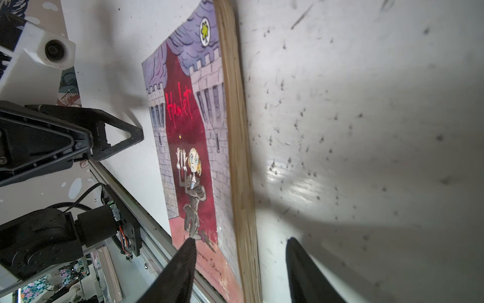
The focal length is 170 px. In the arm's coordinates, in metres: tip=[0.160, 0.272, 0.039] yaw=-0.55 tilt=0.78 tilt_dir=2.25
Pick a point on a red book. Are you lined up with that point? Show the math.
Red book: pixel (199, 157)
Spot straight below the gripper: (265, 223)
Offset right in the image ≈ -0.056 m
Offset up in the image ≈ 0.035 m
Image right, in the arm's axes = (cos(yaw), sin(yaw)) = (cos(-0.55), sin(-0.55)) = (0.853, -0.523)
Image up, in the arm's axes = (-sin(yaw), cos(yaw)) = (0.523, 0.853)
Move = offset right × image right + offset up × image up = -0.056 × (0.853, -0.523) + 0.035 × (0.523, 0.853) = (-0.029, 0.059) m
Goal = tip + move = (0.160, 0.272) + (-0.029, 0.059) = (0.131, 0.331) m
Length of the move = √((-0.029)² + 0.059²) = 0.066 m
Lined up (within 0.02 m)? 0.066 ≥ 0.02, so no
